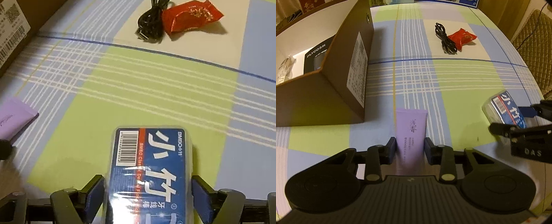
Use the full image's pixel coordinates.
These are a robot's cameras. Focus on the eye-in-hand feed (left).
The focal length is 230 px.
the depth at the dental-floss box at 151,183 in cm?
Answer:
12.4 cm.
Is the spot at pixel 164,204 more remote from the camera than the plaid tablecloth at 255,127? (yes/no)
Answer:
No.
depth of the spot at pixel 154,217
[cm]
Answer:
11.3 cm.
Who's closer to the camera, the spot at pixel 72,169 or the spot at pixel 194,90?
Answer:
The spot at pixel 72,169.
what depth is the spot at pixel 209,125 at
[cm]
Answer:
19.3 cm.
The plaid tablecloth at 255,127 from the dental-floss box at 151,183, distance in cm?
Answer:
11.8 cm.
